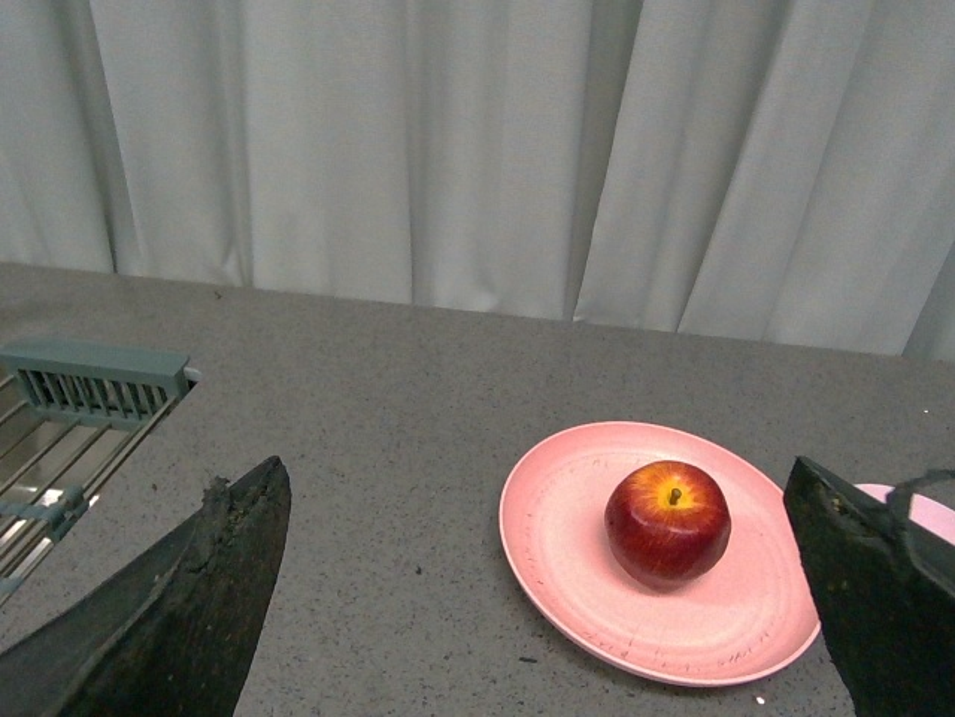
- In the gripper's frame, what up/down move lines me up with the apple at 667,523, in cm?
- 20.6 cm down
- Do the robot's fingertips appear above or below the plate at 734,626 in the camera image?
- Above
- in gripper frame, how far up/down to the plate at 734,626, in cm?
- 27.6 cm down
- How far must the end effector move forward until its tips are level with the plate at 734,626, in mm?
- Roughly 173 mm
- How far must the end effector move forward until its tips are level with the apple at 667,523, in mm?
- Roughly 197 mm
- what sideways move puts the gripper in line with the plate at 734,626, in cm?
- 16.1 cm to the right
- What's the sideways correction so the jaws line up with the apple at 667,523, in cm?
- 11.1 cm to the right
